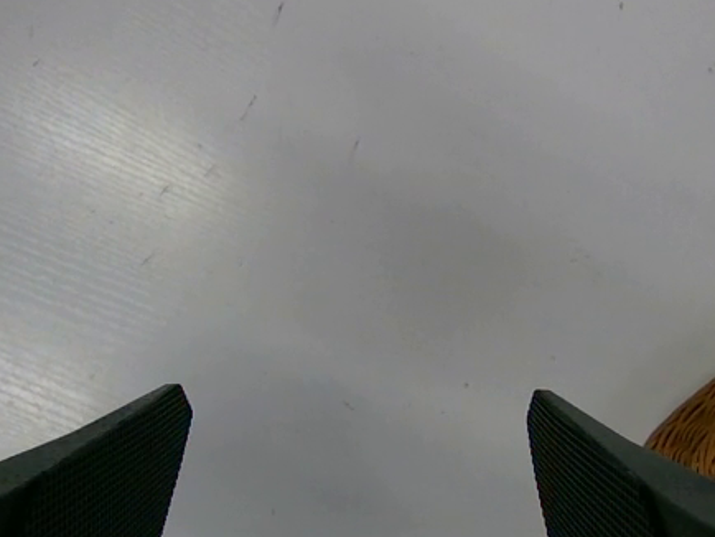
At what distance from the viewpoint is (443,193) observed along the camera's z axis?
39.6cm

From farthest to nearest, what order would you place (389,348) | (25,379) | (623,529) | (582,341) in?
1. (582,341)
2. (389,348)
3. (25,379)
4. (623,529)

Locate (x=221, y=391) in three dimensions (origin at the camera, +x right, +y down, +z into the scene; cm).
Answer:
(-7.7, 7.0, 36.7)

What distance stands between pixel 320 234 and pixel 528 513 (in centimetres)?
22.8

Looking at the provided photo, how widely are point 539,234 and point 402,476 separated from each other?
0.176 m

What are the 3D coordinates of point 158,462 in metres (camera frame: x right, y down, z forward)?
(-0.041, 0.040, 0.131)

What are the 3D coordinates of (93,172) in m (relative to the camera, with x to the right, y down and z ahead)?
(-0.140, -0.051, 0.352)

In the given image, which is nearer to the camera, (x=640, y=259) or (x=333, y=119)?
(x=333, y=119)

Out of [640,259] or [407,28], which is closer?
[407,28]

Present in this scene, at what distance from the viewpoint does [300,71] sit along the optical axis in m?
0.376

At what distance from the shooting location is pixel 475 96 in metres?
0.400

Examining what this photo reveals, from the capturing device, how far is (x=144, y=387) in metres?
0.358

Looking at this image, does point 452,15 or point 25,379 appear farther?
point 452,15

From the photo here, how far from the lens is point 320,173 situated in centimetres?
37.9

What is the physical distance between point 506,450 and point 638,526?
339 millimetres

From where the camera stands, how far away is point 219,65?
1.200ft

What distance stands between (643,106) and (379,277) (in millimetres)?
212

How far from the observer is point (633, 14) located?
42.4 centimetres

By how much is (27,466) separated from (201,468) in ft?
0.940

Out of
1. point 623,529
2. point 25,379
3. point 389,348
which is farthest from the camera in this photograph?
point 389,348

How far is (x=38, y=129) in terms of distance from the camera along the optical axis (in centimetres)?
34.6

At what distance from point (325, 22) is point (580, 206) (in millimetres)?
195

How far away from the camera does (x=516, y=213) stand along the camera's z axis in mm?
407
